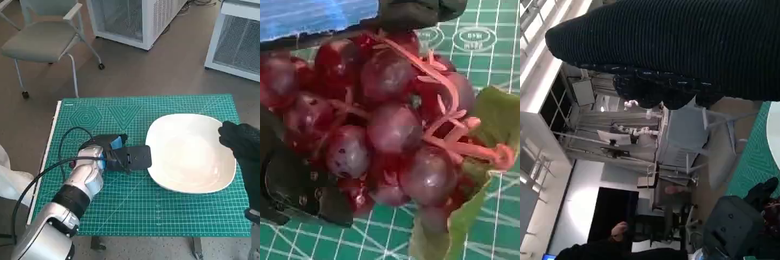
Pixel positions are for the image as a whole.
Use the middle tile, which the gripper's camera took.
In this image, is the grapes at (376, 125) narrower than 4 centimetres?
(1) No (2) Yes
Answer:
(2) Yes
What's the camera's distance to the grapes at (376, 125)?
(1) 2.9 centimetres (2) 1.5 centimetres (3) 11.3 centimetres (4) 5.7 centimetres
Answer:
(3) 11.3 centimetres
